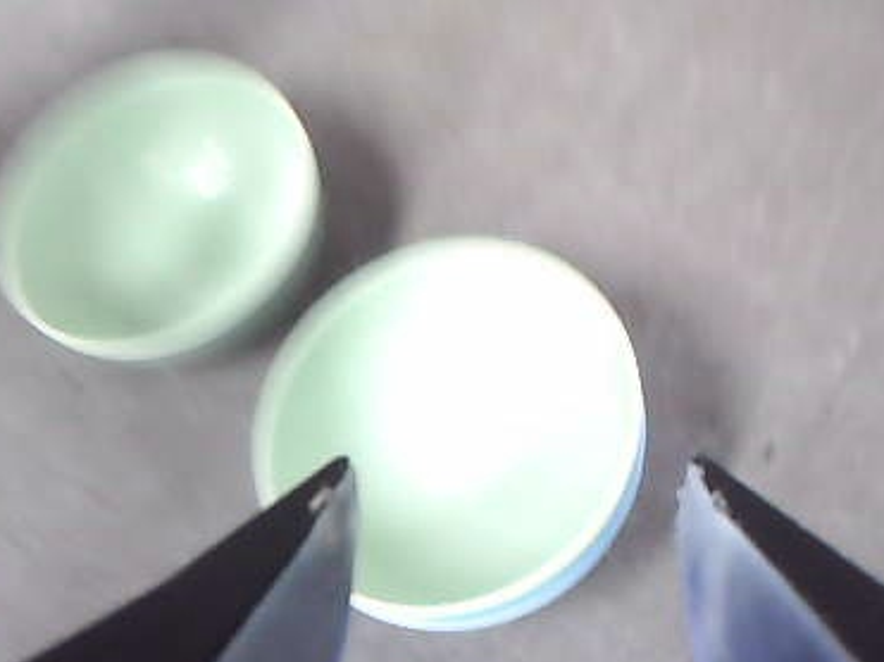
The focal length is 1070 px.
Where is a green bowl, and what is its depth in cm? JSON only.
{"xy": [156, 198], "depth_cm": 48.9}
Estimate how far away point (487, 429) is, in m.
0.42
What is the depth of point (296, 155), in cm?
45.1
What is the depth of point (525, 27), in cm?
52.0
